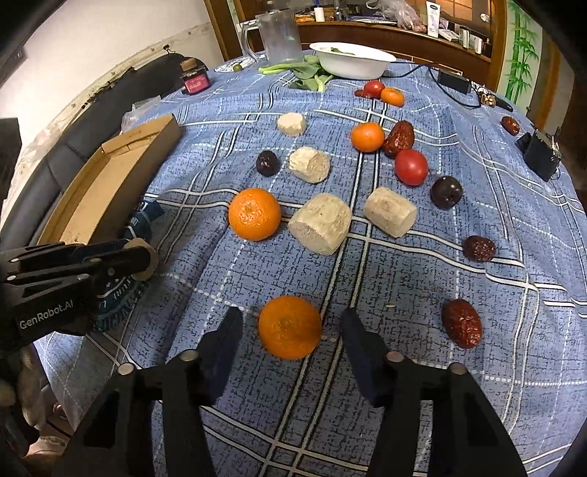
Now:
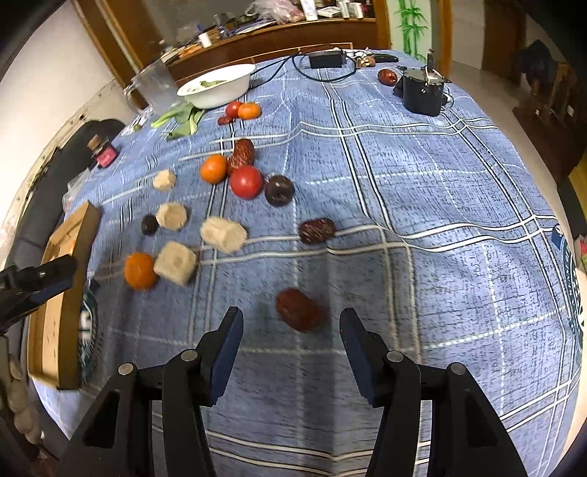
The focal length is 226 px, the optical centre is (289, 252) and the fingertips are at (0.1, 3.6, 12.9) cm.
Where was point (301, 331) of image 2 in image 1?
[461, 347]
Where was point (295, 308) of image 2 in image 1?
[475, 324]
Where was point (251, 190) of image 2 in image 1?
[419, 179]
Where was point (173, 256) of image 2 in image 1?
[336, 213]
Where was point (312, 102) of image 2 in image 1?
[460, 119]
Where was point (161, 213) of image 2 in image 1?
[303, 155]
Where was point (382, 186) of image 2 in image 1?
[517, 229]
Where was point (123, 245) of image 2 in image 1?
[216, 175]
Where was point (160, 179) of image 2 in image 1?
[291, 120]
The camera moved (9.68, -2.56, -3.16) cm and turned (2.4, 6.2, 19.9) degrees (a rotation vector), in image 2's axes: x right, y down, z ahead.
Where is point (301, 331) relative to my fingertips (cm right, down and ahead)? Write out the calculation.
In image 1: (461, 347)
Lens distortion: too large to triangulate
Depth ≈ 13.6 cm
Right of the camera = (x - centre x) × depth / focal length = (301 - 289) × 13.6 / 226 = 0.7 cm
Down from the camera = (y - centre y) × depth / focal length = (331 - 252) × 13.6 / 226 = 4.8 cm
From the fingertips = (right, down, depth) - fingertips = (0.7, 4.8, 13.6) - (0.1, 3.6, 12.9) = (0.6, 1.2, 0.7) cm
Would the fingertips close on that exact spot? maybe
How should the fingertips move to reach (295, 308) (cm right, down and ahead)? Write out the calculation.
In image 1: (475, 324)
Lens distortion: too large to triangulate
Depth ≈ 13.6 cm
Right of the camera = (x - centre x) × depth / focal length = (295 - 289) × 13.6 / 226 = 0.4 cm
Down from the camera = (y - centre y) × depth / focal length = (308 - 252) × 13.6 / 226 = 3.4 cm
From the fingertips = (right, down, depth) - fingertips = (0.4, 3.4, 13.6) - (0.1, 3.6, 12.9) = (0.3, -0.2, 0.7) cm
Would the fingertips close on that exact spot? maybe
